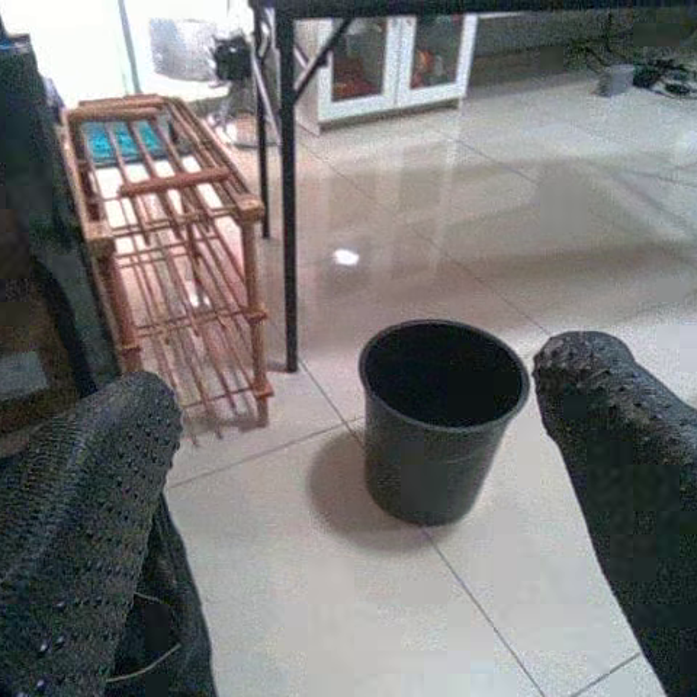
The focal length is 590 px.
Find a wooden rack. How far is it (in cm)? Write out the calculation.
Pixel: (189, 185)
Edges: (99, 281), (254, 242)
Apparent size = sqrt((254 - 99)^2 + (281 - 242)^2) = 160 px
Actual size ≈ 21.9 cm
Depth = focal length * actual size / apparent size = 590 * 21.9 / 160 = 80.8 cm
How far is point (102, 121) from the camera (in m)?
1.071
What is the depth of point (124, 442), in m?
0.084
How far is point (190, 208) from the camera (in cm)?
86.0
